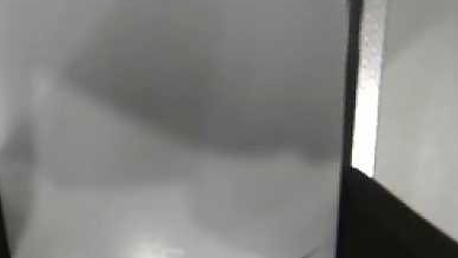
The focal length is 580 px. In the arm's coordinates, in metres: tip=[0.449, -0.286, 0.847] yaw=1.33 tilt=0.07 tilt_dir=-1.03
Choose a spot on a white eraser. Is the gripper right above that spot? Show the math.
White eraser: pixel (165, 165)
Where the gripper would land: (167, 205)
Error right in the picture ≈ 0.000 m
Error up in the picture ≈ 0.018 m
Picture right, in the arm's axes = (cos(yaw), sin(yaw)) = (cos(1.33), sin(1.33)) = (0.238, 0.971)
Picture up, in the arm's axes = (-sin(yaw), cos(yaw)) = (-0.971, 0.238)
Move = error right * picture right + error up * picture up = 0.000 * (0.238, 0.971) + 0.018 * (-0.971, 0.238) = (-0.017, 0.004) m
Goal = tip + move = (0.449, -0.286) + (-0.017, 0.004) = (0.432, -0.282) m
Length of the move = sqrt((-0.017)^2 + 0.004^2) = 0.017 m
Lined up (within 0.02 m)? 0.017 < 0.02, so yes
